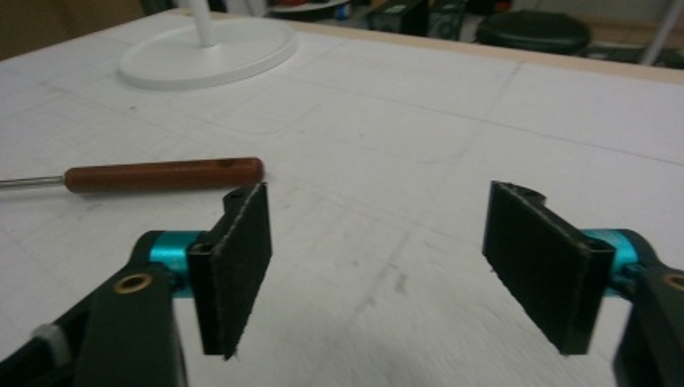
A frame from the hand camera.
What's the real length of the brown handle, longest dimension? Roughly 0.12 meters at its longest.
